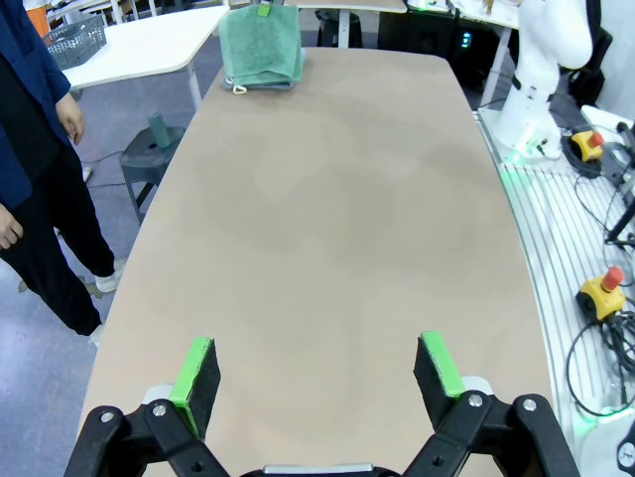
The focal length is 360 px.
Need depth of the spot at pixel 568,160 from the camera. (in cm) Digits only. 82.8
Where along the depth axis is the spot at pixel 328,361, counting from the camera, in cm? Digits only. 40.7
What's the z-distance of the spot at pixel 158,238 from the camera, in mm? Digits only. 516
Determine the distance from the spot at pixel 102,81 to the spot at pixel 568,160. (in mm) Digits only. 1395
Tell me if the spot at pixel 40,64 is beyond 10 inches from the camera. yes
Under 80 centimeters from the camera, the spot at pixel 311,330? yes
